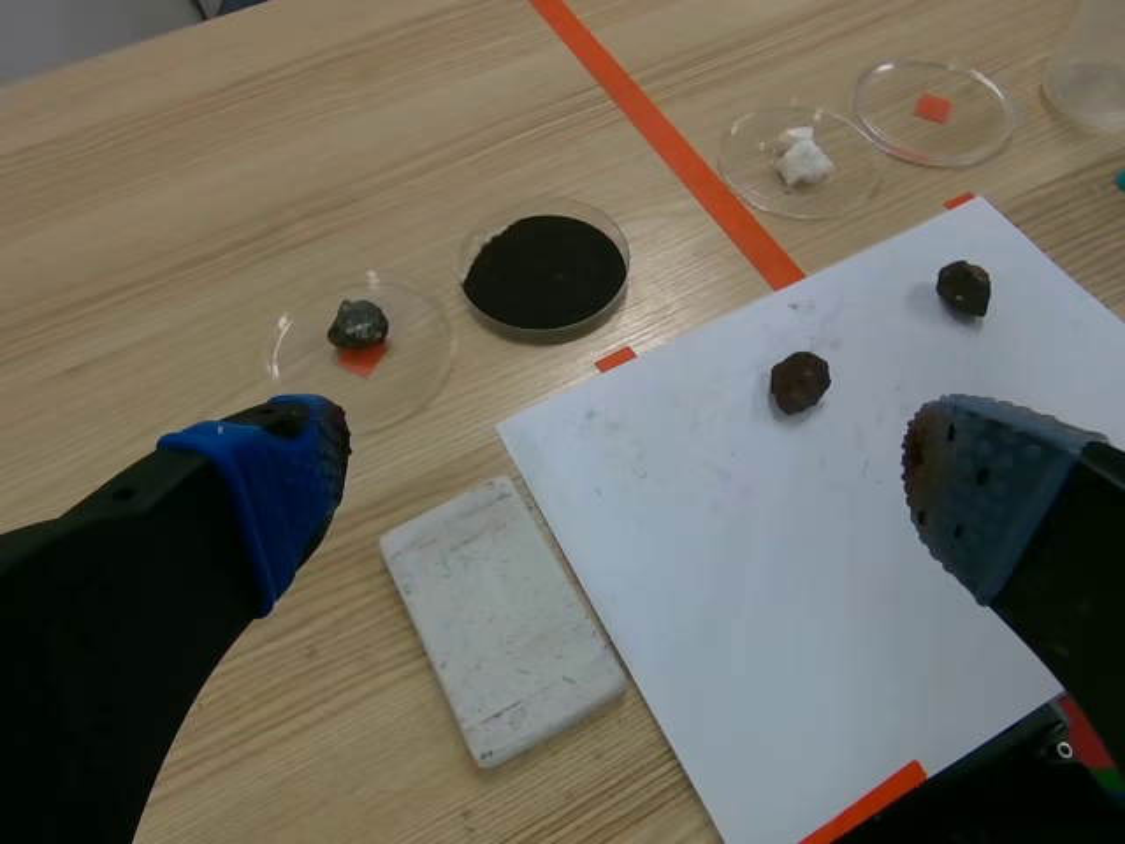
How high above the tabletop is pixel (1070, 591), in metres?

0.201

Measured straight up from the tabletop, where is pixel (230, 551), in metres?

0.199

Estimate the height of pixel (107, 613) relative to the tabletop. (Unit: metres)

0.216

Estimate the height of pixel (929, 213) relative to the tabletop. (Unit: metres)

0.000

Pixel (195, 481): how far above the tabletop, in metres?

0.211

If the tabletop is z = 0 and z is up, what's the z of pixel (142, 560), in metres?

0.214

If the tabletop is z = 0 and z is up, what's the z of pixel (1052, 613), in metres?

0.197

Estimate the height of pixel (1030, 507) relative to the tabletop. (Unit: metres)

0.202

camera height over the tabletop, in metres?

0.283

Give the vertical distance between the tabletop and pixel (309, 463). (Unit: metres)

0.194

